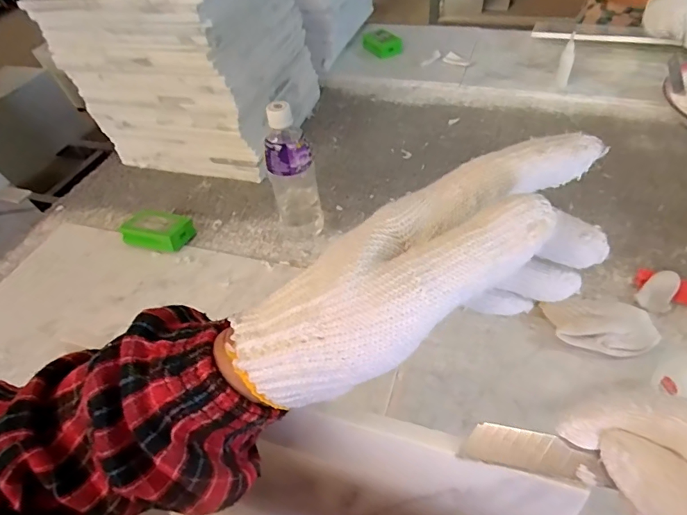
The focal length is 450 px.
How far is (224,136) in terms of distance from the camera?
0.756 m

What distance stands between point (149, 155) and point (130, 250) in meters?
0.218

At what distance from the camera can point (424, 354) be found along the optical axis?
527 mm

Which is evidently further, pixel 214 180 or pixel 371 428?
pixel 214 180

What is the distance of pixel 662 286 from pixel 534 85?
53.4 centimetres

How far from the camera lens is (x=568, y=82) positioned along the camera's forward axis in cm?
89.5

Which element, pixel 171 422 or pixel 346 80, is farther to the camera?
pixel 346 80

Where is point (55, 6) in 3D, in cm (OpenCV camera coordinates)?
(-39.2, -34.2, 61.8)

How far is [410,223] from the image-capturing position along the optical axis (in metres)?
0.175

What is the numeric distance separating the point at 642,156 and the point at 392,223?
30.32 inches

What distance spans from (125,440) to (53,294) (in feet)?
2.092

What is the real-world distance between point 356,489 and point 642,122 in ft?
2.809

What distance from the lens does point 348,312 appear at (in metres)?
0.159

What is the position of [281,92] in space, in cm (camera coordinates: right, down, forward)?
(-11.5, -31.0, 84.3)

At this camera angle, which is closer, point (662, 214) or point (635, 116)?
point (662, 214)

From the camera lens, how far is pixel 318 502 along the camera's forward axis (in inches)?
11.74

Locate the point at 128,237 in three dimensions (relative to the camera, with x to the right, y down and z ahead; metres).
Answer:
(-0.332, -0.032, 0.700)

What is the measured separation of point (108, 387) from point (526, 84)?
3.179ft

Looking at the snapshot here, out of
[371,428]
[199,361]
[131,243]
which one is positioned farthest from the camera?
[131,243]

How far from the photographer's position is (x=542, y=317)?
54.6 cm

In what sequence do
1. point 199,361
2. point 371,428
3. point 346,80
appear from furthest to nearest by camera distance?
point 346,80, point 371,428, point 199,361

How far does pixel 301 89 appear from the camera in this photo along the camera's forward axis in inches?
35.44

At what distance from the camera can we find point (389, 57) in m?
1.039
